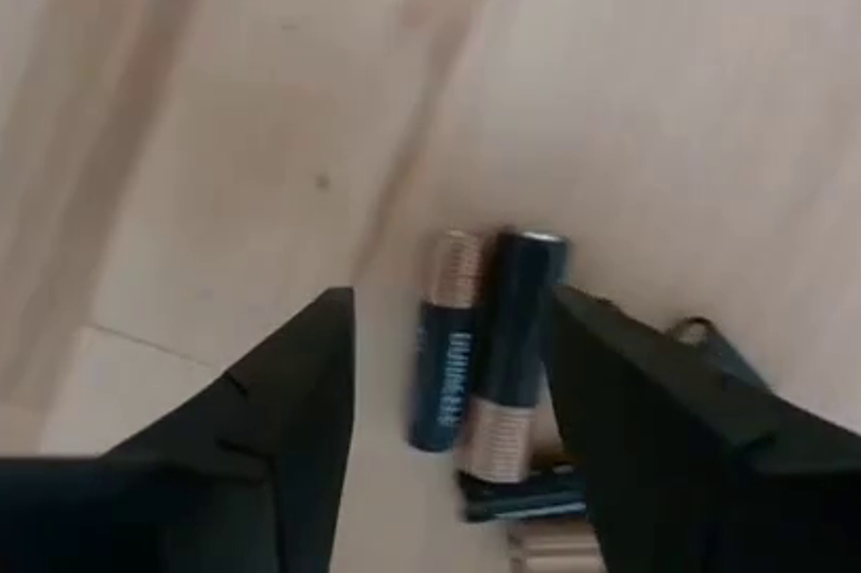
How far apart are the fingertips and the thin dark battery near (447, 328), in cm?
2.2

